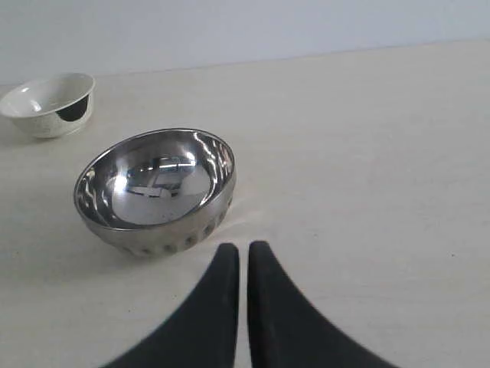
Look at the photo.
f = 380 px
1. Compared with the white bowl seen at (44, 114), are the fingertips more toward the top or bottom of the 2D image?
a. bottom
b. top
a
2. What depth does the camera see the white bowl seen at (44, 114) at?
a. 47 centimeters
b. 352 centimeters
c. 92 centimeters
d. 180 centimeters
a
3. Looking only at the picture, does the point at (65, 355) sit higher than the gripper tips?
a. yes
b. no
b
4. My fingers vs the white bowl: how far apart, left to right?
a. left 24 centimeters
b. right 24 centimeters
a
